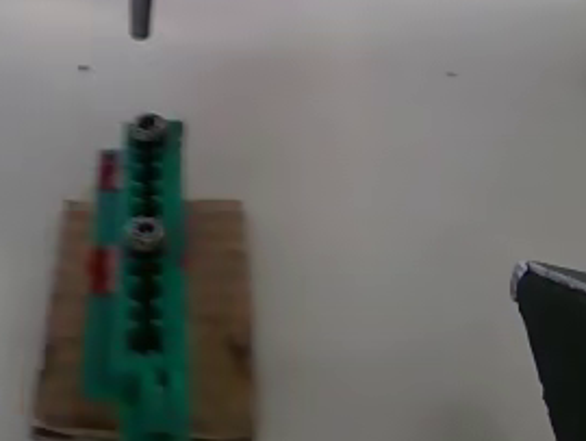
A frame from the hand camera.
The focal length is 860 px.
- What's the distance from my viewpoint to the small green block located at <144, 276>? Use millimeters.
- 103mm.
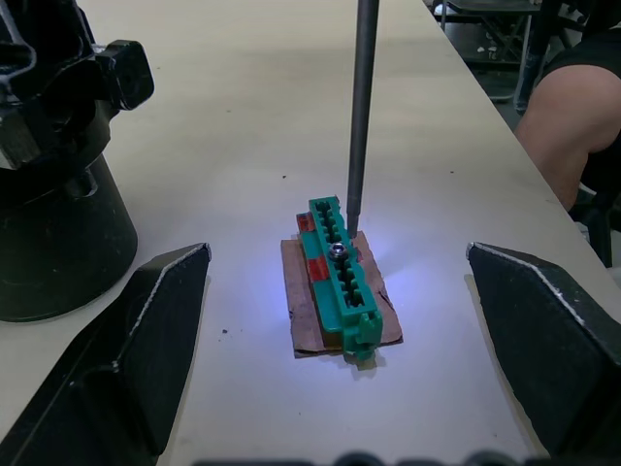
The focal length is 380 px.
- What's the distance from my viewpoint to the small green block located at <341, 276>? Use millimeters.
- 95mm.
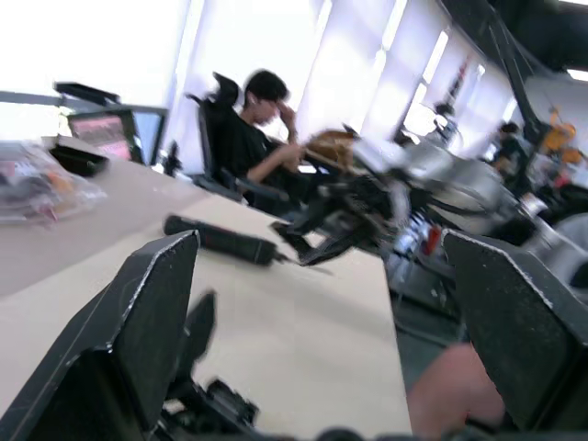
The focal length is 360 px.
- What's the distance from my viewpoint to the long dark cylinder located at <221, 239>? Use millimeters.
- 544mm.
